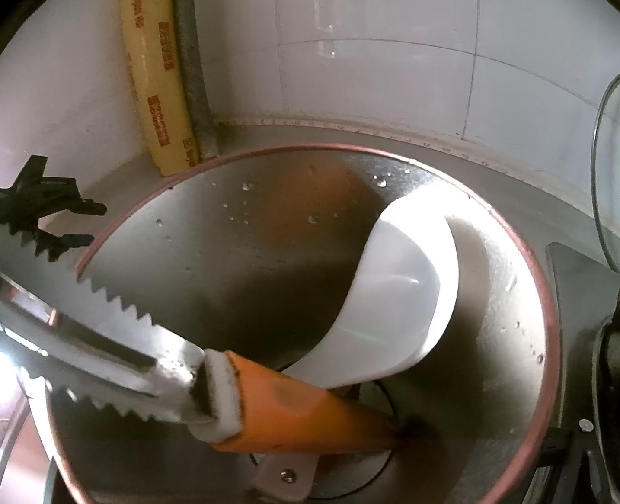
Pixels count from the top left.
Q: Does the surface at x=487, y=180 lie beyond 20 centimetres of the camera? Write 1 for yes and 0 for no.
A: 1
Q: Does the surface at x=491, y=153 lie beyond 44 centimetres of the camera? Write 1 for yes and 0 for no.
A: 0
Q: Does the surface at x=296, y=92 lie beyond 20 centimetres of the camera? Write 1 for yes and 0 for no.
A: 1
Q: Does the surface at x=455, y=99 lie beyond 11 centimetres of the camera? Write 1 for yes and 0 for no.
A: 1
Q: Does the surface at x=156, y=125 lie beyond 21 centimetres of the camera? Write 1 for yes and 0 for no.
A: 1
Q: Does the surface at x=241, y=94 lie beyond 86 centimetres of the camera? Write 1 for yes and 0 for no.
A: 0
